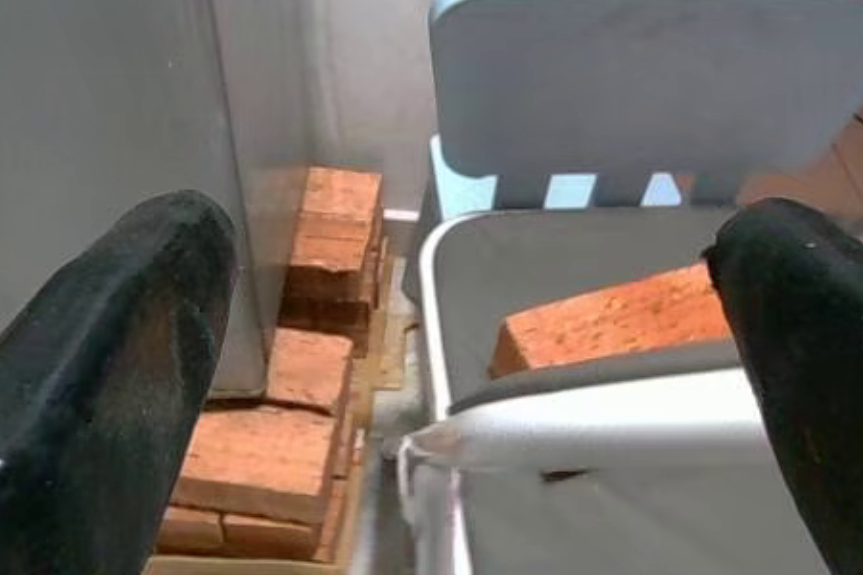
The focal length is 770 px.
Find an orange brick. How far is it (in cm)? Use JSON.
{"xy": [254, 462], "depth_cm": 73.5}
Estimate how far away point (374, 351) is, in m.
1.032
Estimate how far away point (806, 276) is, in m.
0.082
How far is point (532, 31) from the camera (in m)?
0.548
